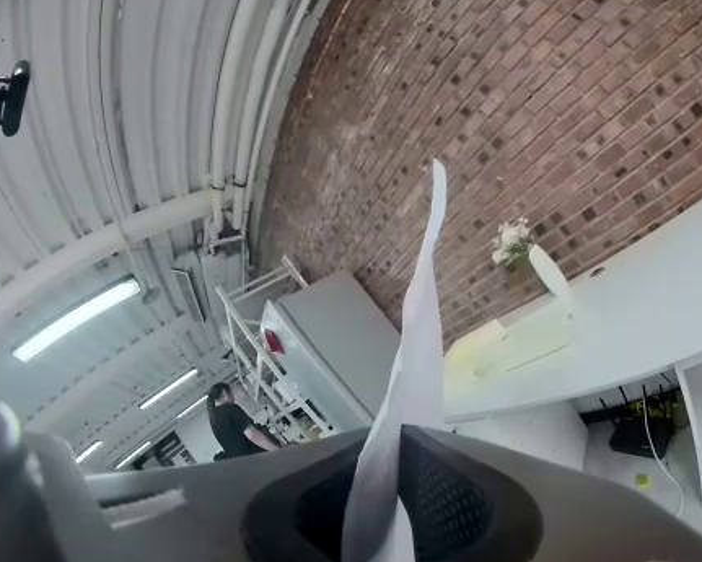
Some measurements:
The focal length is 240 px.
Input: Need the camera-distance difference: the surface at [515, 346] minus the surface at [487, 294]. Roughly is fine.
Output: -366 millimeters
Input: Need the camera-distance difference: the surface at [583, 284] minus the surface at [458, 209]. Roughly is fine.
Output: -381 millimeters
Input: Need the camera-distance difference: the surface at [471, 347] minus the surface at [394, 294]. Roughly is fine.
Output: -557 millimeters
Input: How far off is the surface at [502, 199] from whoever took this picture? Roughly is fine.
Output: 828 millimeters
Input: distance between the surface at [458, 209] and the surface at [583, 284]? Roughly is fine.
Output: 586 millimeters
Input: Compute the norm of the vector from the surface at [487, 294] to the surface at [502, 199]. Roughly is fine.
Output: 433 millimeters
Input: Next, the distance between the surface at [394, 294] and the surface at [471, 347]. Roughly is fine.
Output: 635 millimeters
